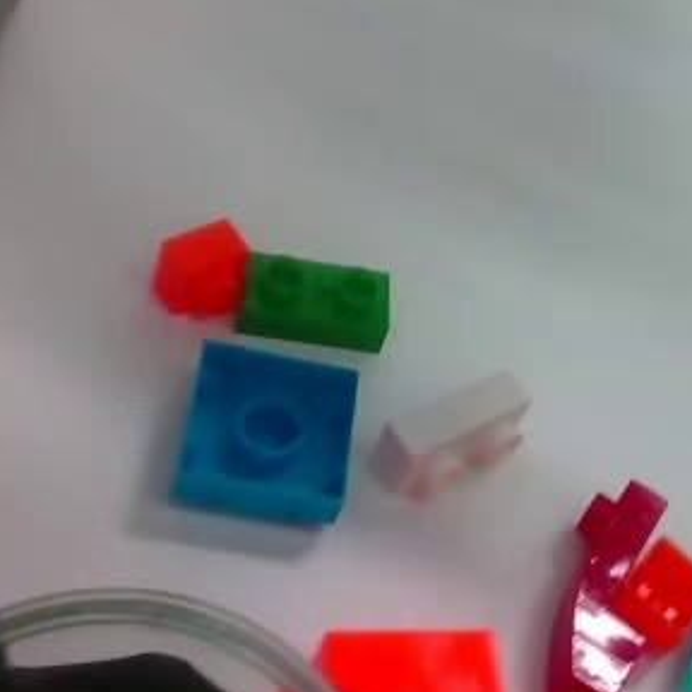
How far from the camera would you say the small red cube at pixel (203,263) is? 0.303 m
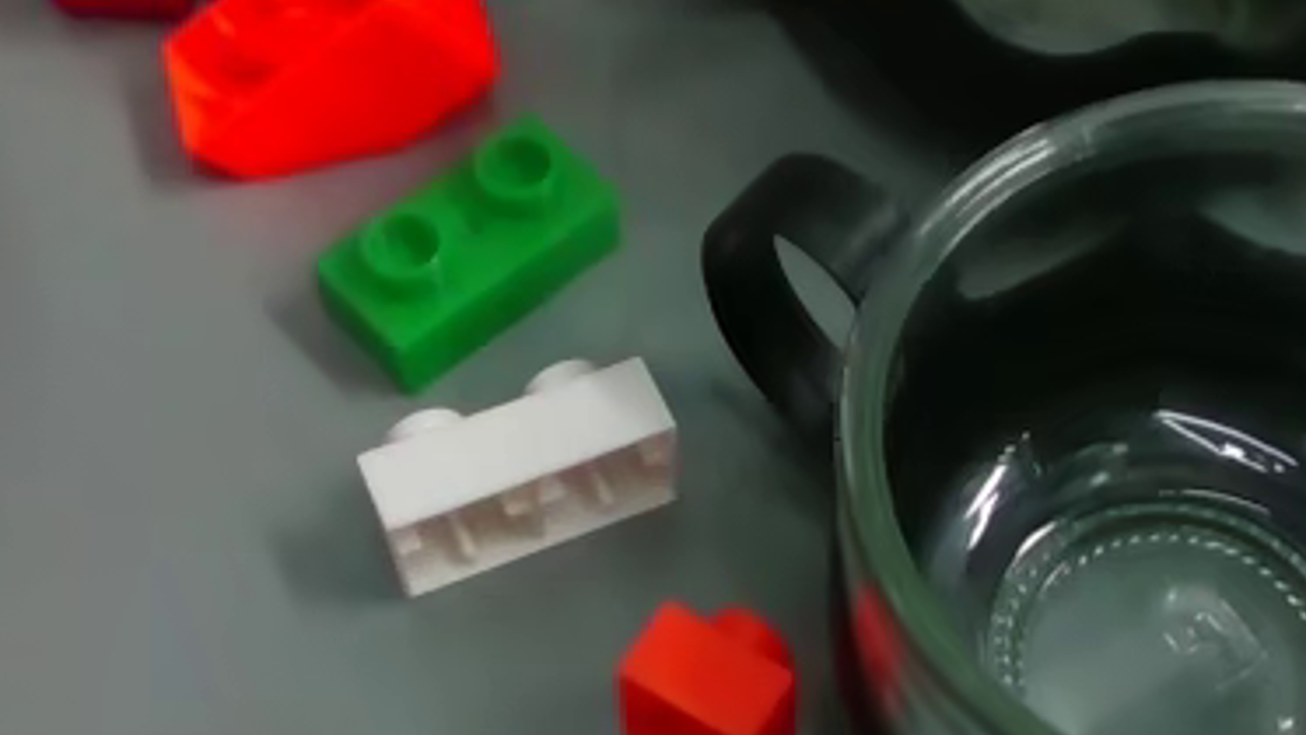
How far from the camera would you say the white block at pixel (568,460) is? 0.221 m
